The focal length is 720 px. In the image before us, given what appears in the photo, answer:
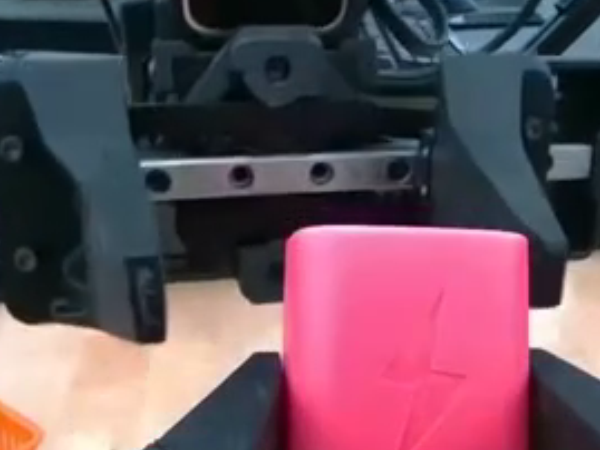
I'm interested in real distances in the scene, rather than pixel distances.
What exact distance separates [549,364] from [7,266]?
119 mm

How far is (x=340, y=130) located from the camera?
0.185m

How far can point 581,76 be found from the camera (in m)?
0.193

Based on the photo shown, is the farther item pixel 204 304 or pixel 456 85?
pixel 204 304

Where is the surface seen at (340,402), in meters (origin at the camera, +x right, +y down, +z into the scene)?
(0.005, 0.023, 0.092)

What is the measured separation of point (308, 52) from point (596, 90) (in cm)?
7.8

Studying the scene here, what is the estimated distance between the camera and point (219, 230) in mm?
189

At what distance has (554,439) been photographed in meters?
0.085

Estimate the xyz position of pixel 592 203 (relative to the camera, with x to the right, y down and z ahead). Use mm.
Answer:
(81, -6, 196)

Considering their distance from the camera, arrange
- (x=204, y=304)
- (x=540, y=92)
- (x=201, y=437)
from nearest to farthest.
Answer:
(x=201, y=437)
(x=540, y=92)
(x=204, y=304)

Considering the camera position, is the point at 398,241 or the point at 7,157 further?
the point at 7,157

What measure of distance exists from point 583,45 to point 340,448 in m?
0.539

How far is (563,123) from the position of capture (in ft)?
0.648

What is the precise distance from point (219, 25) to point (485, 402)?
132 millimetres

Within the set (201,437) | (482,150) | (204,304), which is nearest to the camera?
(201,437)

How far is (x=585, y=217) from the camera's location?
199 millimetres

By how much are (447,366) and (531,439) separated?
0.57 inches

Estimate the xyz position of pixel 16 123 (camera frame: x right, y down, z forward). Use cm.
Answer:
(-5.9, -2.1, 15.3)

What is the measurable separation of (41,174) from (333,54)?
0.078 meters

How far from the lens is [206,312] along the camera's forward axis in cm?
52.9

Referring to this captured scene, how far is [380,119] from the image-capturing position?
0.612ft

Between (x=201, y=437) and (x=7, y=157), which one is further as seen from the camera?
(x=7, y=157)

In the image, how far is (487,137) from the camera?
15.2 centimetres
